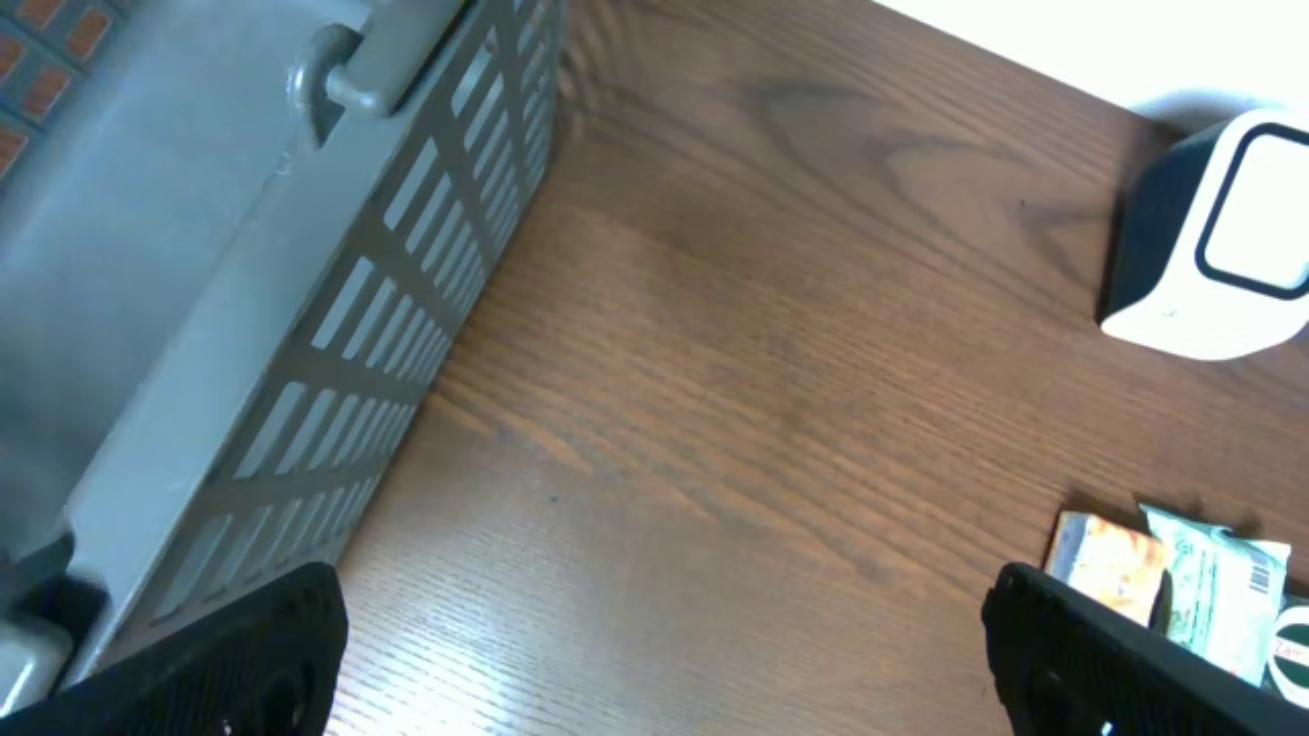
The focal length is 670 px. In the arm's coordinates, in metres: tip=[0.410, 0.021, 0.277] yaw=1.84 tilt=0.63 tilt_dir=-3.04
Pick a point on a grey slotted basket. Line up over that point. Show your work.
Grey slotted basket: at (371, 295)
Going straight down, the gripper lands at: (596, 511)
Gap right in the picture: about -0.071 m
Gap up in the picture: about 0.067 m
Picture right, in the arm's axes = (cos(yaw), sin(yaw)) = (cos(1.84), sin(1.84)) = (-0.266, 0.964)
Picture up, in the arm's axes = (-sin(yaw), cos(yaw)) = (-0.964, -0.266)
Move = gap right * picture right + gap up * picture up = -0.071 * (-0.266, 0.964) + 0.067 * (-0.964, -0.266) = (-0.046, -0.086) m
Target = tip + move = (0.410, 0.021) + (-0.046, -0.086) = (0.364, -0.065) m
Distance to move = sqrt((-0.046)^2 + (-0.086)^2) = 0.098 m
Lined up to begin with (within 0.02 m)? 0.098 >= 0.02, so no
